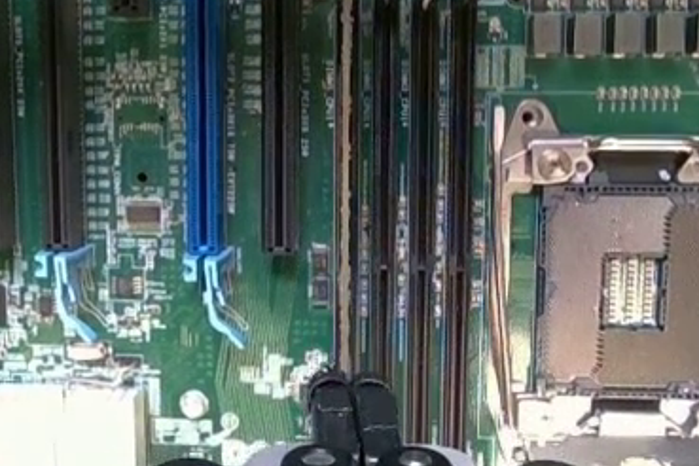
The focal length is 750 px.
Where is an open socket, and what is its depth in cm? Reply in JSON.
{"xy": [635, 286], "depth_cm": 20.3}
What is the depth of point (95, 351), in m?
0.216
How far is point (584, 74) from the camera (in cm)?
19.9
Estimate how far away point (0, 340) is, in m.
0.220
